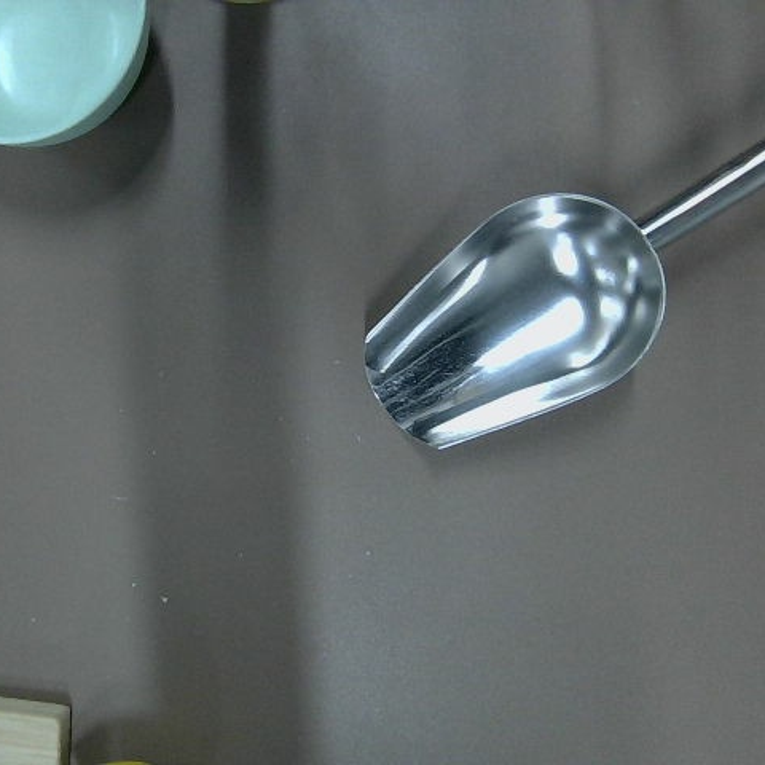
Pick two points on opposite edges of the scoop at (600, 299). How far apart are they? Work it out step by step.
Actual size ~ 8.9 cm
Endpoints: (559, 195), (628, 370)
Size in the image = sqrt((628 - 559)**2 + (370 - 195)**2) = 188 px
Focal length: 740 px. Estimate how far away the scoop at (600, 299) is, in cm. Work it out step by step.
Distance from the camera = focal length * actual size / size in the image = 740 * 8.9 / 188 = 35.0 cm
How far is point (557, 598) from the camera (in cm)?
39.1
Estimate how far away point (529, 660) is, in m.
0.394
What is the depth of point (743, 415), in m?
0.377
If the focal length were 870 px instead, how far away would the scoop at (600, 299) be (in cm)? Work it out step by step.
Distance from the camera = focal length * actual size / size in the image = 870 * 8.9 / 188 = 41.2 cm
